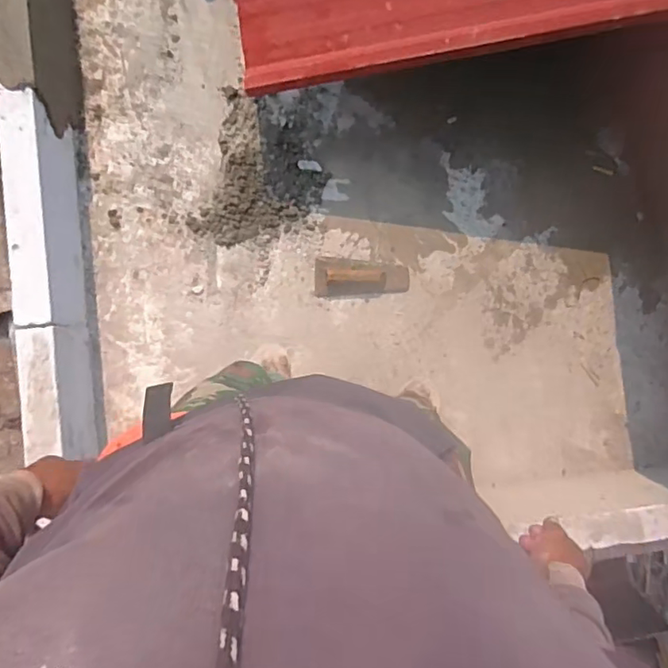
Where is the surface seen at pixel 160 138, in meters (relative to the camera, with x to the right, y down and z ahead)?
(-0.436, -0.492, 1.394)

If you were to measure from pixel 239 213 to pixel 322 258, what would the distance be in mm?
237

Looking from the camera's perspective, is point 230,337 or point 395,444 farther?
point 230,337

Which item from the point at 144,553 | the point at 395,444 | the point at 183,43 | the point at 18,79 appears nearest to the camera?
the point at 144,553

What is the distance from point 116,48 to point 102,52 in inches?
1.40

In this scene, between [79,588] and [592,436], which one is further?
[592,436]

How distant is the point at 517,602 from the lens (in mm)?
250

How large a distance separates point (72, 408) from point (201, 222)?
522mm

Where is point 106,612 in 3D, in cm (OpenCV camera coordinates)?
(-7.4, 9.0, 19.1)

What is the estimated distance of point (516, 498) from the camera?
4.845 feet

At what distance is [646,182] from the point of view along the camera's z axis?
1443mm

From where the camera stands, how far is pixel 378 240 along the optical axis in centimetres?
144.9

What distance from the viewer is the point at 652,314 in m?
1.479

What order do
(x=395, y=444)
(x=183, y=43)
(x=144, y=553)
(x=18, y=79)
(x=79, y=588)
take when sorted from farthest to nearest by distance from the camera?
(x=183, y=43) > (x=18, y=79) > (x=395, y=444) > (x=144, y=553) > (x=79, y=588)

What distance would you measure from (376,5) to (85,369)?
1.017m

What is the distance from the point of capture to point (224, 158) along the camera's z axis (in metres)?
1.401

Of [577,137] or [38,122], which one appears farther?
[577,137]

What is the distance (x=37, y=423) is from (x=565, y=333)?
1267 mm

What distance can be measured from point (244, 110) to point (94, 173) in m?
0.403

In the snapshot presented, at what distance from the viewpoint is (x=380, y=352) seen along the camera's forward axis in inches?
56.26

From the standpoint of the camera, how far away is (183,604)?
198mm

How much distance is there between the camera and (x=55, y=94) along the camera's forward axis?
1246mm

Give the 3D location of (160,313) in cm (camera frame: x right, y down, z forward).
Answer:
(-42.7, -5.4, 140.0)
